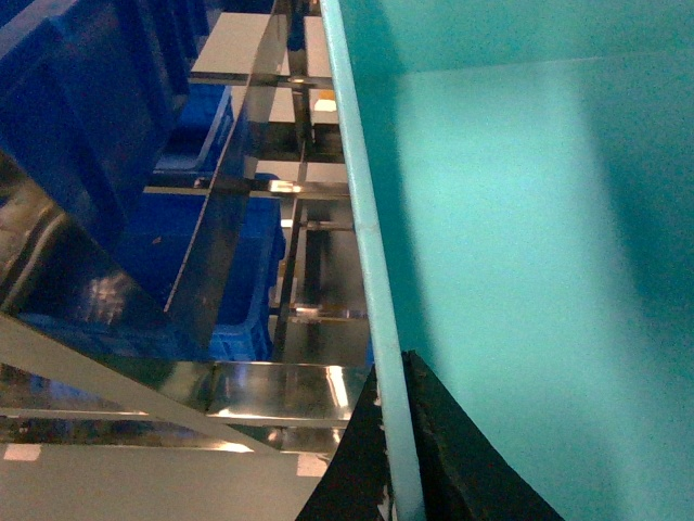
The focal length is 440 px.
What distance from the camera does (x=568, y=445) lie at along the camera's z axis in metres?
0.156

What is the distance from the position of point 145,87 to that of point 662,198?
0.410 m

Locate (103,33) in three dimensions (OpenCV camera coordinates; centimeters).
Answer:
(-18.3, -17.4, 32.5)

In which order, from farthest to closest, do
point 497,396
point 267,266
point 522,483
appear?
1. point 267,266
2. point 497,396
3. point 522,483

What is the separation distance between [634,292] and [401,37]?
143 millimetres

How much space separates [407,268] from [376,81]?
9.2cm

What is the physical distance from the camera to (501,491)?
0.063 m

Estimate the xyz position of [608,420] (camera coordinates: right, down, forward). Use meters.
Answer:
(0.092, 0.055, 0.160)

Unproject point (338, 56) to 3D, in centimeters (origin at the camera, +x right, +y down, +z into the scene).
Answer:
(-0.3, -4.4, 9.0)

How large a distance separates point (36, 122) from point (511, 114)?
10.13 inches

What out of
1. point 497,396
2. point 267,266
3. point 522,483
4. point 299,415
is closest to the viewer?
point 522,483

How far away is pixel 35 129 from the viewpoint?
0.252 m

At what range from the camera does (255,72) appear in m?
0.483

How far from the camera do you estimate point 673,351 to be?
0.553 ft

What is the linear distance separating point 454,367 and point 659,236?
105mm

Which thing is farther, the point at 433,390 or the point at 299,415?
the point at 299,415

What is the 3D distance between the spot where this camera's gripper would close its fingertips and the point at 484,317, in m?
0.083

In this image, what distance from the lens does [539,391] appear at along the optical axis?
0.163 meters

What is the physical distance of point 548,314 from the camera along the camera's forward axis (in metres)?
0.173

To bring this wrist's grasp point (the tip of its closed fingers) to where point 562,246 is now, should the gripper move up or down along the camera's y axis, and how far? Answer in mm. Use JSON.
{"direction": "up", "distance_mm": 32}

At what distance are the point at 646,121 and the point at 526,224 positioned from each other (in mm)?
78

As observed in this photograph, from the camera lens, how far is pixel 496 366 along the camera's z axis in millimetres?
166

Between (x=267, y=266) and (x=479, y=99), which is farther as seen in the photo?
(x=267, y=266)

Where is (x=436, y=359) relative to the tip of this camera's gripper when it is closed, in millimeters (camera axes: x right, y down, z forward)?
(22, 11, 66)

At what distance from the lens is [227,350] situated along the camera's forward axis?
65.0 centimetres

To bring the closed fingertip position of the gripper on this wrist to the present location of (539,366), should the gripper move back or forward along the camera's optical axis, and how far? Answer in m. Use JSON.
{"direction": "forward", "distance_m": 0.066}
